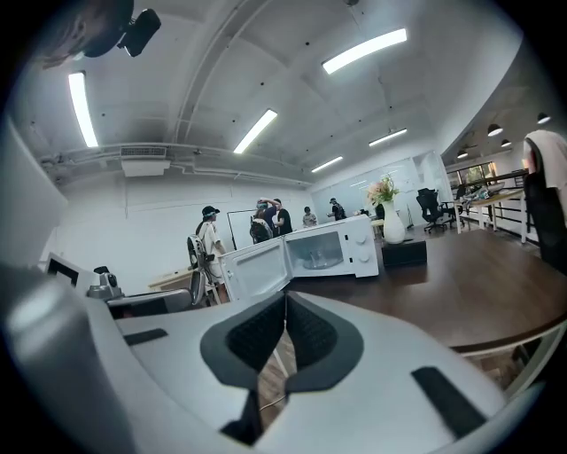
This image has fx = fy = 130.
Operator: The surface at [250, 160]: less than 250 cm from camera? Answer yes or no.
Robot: No.
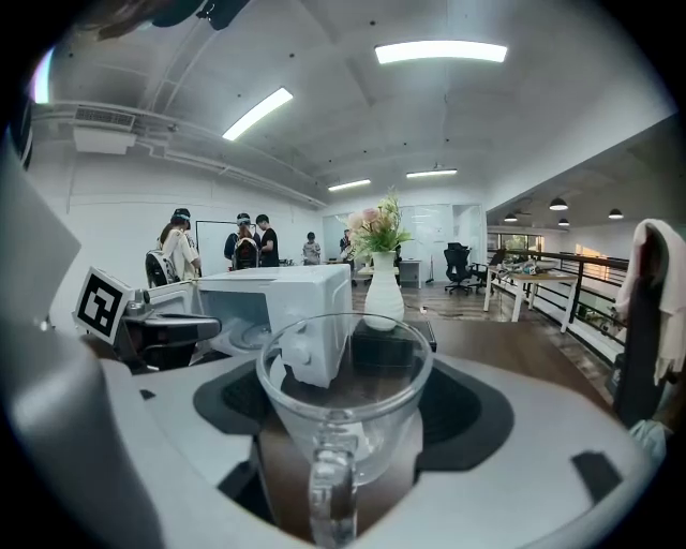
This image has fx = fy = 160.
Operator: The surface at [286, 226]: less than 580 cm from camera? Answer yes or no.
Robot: Yes.
